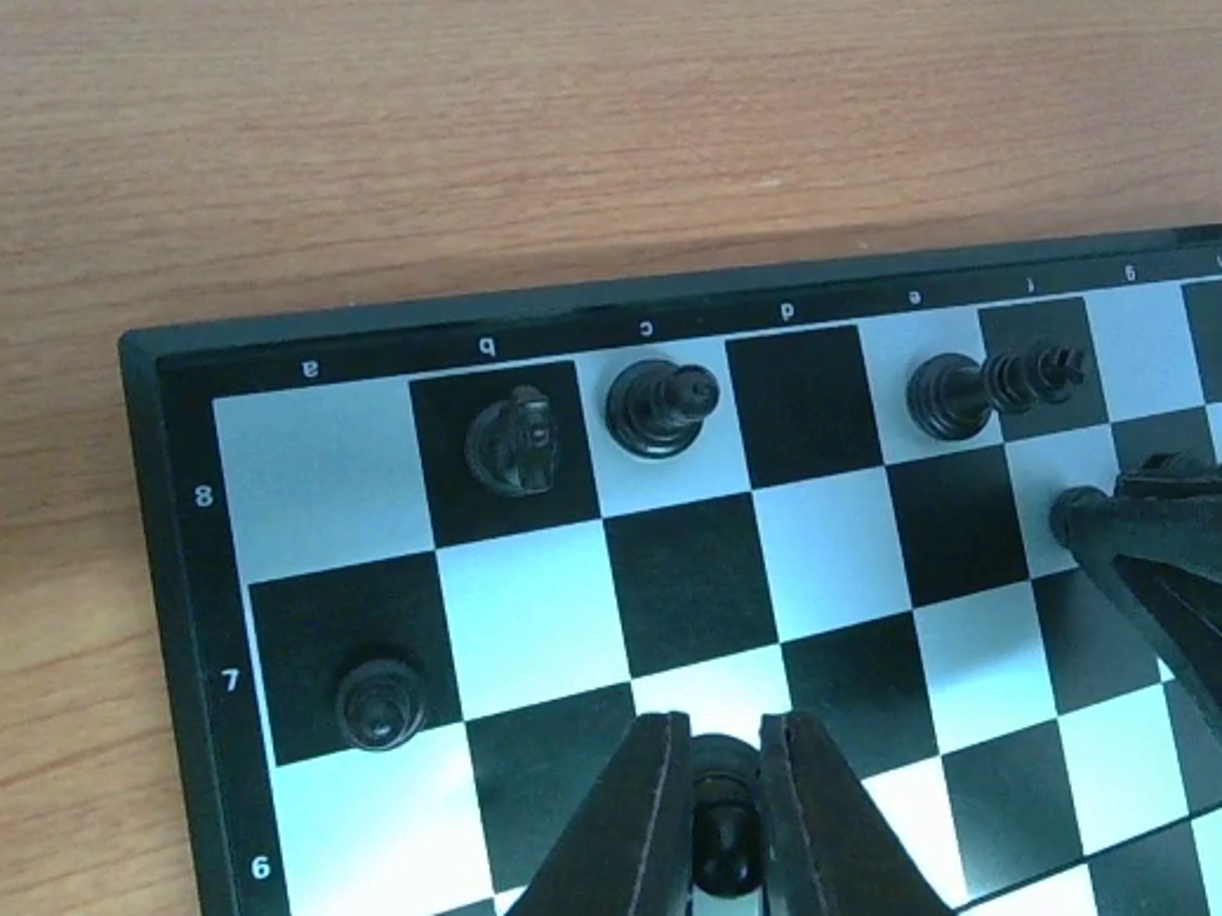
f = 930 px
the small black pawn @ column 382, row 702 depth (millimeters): 157
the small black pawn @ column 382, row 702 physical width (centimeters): 1.4
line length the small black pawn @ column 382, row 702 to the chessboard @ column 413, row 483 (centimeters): 3.9
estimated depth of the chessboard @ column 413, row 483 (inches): 6.6
